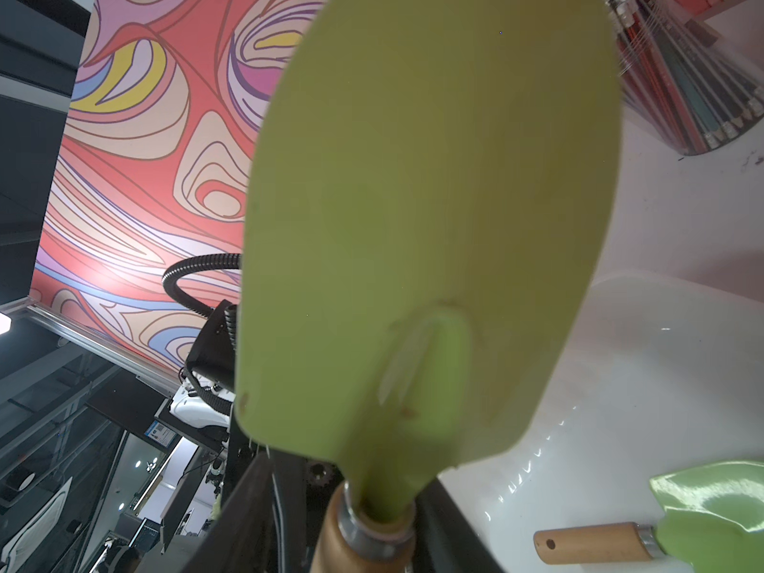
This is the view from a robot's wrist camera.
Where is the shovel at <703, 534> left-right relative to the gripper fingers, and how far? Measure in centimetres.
Something like 25.1 cm to the right.
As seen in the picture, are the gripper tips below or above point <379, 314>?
The gripper tips appear below point <379, 314> in the picture.
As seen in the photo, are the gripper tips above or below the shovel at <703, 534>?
In the photo, the gripper tips are above the shovel at <703, 534>.
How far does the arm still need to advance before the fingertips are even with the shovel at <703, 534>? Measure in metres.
Something like 0.066 m.
